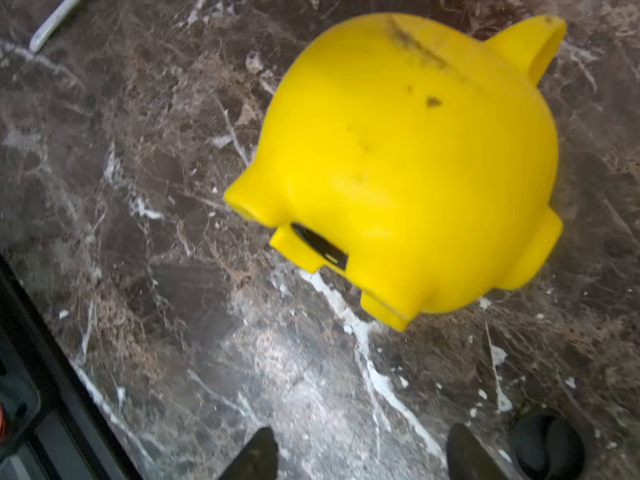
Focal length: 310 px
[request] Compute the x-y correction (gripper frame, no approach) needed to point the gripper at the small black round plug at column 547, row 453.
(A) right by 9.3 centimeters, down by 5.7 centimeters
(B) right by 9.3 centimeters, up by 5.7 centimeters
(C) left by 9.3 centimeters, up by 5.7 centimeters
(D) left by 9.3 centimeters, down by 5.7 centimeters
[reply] A
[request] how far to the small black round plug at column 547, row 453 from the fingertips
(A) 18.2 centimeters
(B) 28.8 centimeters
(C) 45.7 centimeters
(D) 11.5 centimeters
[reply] D
